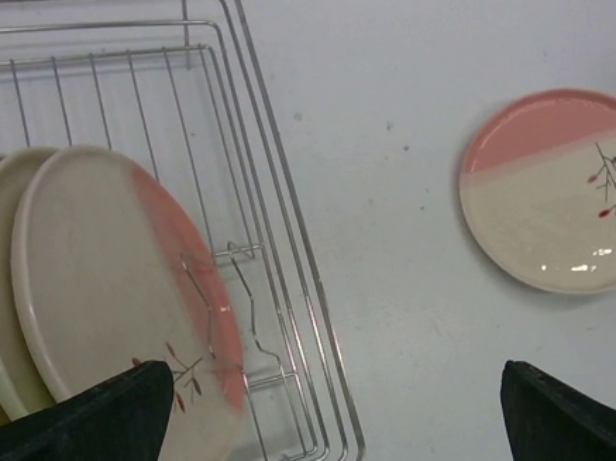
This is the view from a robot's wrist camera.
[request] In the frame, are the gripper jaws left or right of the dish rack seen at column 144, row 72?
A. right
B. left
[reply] A.
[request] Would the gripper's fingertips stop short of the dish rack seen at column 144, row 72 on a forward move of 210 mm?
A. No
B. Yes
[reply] B.
